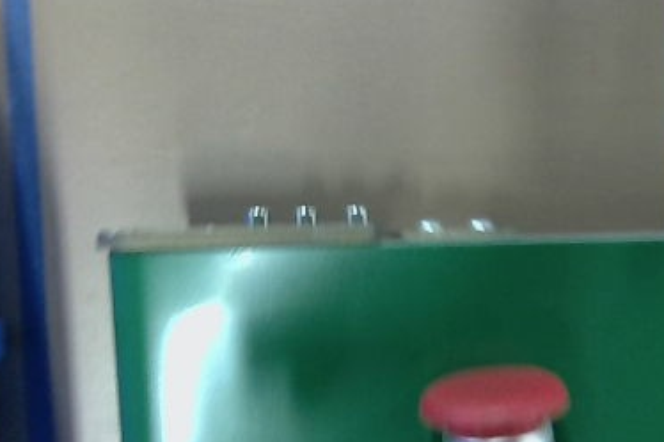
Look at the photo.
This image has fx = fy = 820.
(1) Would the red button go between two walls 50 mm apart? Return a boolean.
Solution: True
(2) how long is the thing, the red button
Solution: 43 mm
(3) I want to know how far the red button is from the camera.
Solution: 232 mm
